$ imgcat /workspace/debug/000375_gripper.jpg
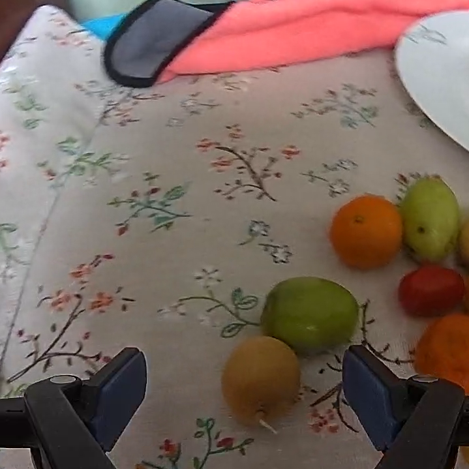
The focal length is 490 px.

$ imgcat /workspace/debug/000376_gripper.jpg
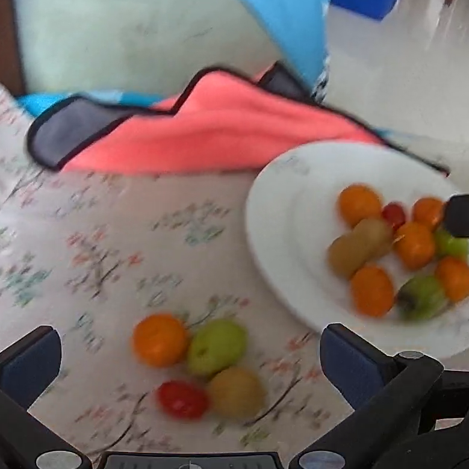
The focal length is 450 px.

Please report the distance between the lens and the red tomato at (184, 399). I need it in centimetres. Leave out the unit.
21.5
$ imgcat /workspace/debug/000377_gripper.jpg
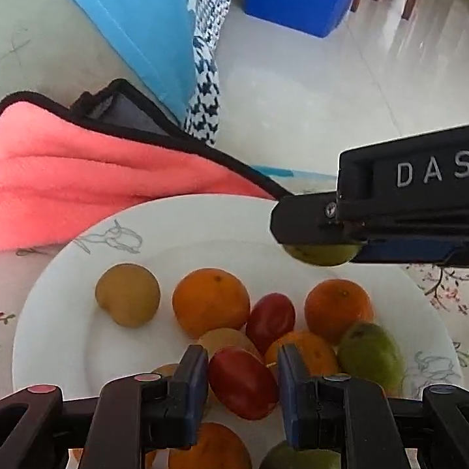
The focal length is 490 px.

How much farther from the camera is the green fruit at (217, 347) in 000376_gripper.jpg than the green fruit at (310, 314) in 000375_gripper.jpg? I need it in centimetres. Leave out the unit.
6.3
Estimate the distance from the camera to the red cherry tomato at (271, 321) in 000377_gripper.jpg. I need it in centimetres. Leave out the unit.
21.2
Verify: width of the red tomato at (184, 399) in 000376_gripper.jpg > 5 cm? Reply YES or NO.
NO
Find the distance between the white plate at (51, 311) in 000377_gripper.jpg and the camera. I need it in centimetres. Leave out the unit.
20.1
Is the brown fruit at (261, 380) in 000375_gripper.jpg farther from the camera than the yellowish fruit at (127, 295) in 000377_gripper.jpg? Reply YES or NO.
NO
